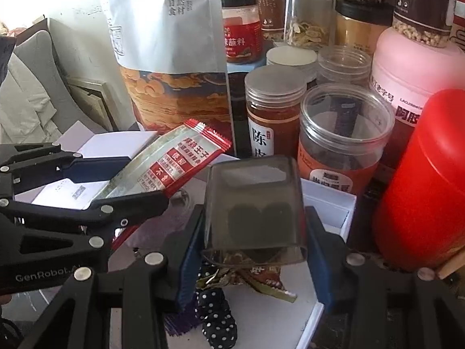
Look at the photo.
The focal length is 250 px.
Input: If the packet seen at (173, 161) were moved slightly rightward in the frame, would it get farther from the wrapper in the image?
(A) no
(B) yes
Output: A
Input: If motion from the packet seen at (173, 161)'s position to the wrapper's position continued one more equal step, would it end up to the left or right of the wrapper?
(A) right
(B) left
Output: A
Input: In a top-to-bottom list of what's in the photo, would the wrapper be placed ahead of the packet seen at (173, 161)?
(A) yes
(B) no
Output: B
